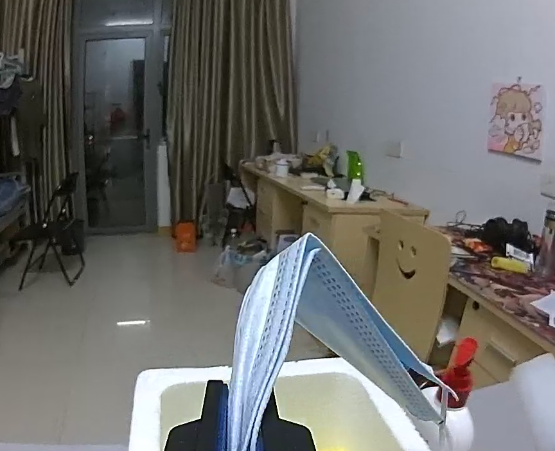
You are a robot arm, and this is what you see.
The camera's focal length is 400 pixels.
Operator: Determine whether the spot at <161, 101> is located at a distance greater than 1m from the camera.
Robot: Yes
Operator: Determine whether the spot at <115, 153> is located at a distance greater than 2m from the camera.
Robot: Yes
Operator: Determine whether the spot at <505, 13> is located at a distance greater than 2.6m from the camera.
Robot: No
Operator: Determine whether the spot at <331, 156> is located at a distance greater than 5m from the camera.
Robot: No
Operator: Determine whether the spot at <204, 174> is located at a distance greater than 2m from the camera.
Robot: Yes
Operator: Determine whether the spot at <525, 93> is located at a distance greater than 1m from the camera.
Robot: Yes
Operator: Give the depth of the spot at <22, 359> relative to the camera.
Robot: 1.57m
